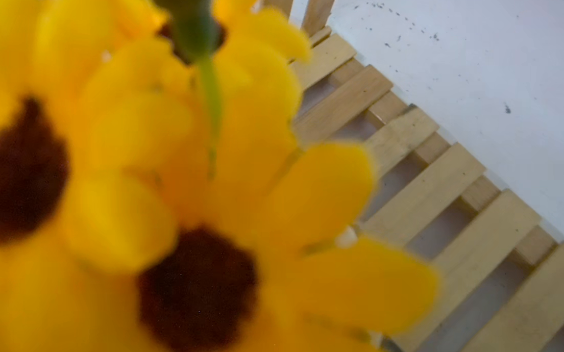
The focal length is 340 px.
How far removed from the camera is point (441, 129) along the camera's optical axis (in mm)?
225

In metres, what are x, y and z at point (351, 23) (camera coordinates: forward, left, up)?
(0.267, -0.049, 0.106)

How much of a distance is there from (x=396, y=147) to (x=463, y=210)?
4.5 centimetres

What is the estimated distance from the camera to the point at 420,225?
0.651 feet

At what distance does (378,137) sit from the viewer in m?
0.21

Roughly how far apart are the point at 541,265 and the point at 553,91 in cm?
12.4

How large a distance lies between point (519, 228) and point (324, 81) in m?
0.12

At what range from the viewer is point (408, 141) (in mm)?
216

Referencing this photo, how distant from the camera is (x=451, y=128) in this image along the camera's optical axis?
24.7cm

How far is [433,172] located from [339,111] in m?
0.06

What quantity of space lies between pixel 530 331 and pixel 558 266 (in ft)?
0.11

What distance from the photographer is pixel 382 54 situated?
0.855 ft

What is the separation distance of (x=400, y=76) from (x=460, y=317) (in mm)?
141

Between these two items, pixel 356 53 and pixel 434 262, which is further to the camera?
pixel 356 53

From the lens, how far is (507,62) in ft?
0.89

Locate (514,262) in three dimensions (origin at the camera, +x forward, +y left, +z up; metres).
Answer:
(0.208, -0.112, -0.039)

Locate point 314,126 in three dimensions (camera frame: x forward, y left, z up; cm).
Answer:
(21.0, -1.7, 2.7)

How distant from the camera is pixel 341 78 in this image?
8.92 inches

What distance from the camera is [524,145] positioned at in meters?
0.25

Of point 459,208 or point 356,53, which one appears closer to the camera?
point 459,208
